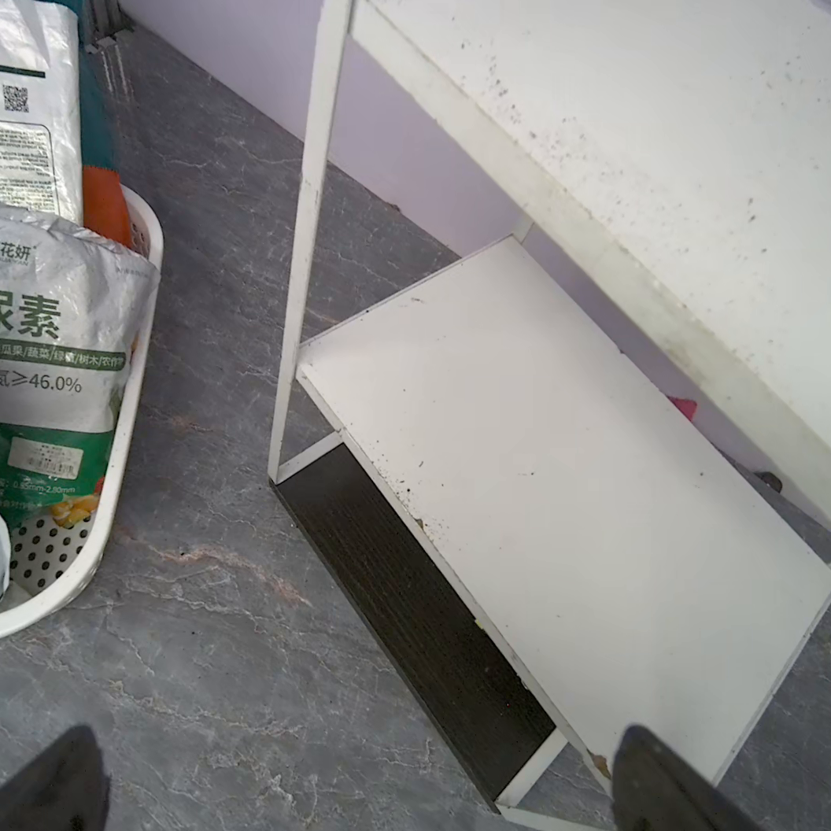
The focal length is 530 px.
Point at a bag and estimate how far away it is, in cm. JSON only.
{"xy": [46, 312], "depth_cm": 30.0}
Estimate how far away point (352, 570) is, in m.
0.43
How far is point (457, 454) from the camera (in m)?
0.30
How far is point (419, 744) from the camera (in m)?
0.39
